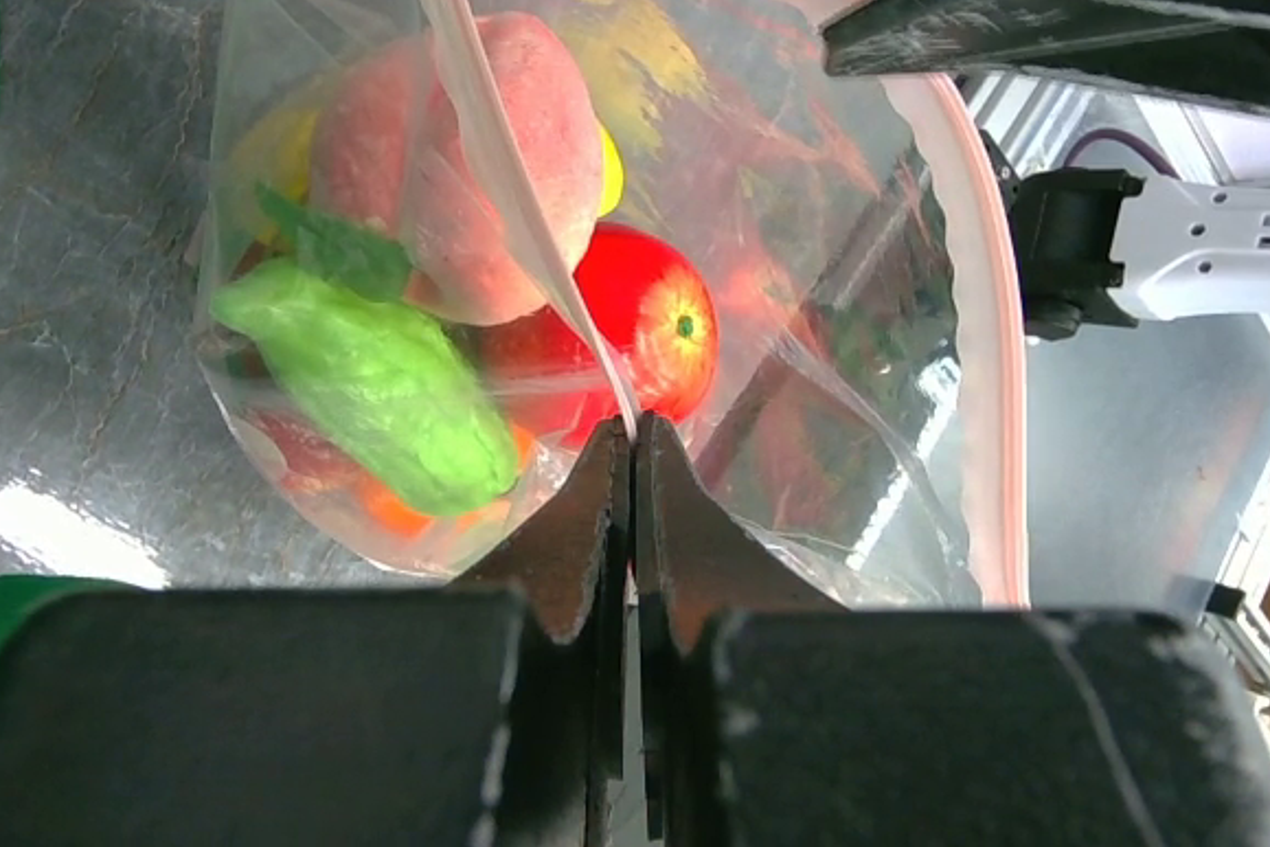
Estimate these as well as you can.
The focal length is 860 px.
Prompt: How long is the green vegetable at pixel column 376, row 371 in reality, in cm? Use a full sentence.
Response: The physical length of the green vegetable at pixel column 376, row 371 comes to roughly 9.1 cm.

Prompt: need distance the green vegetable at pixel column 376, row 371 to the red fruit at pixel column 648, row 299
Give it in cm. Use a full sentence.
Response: The direct distance between the green vegetable at pixel column 376, row 371 and the red fruit at pixel column 648, row 299 works out to 8.6 cm.

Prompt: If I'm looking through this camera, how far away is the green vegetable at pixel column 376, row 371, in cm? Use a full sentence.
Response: The green vegetable at pixel column 376, row 371 sits 23.0 cm from the camera.

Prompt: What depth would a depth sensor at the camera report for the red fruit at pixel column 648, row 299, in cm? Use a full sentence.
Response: The picture puts the red fruit at pixel column 648, row 299 at a depth of 27.0 cm.

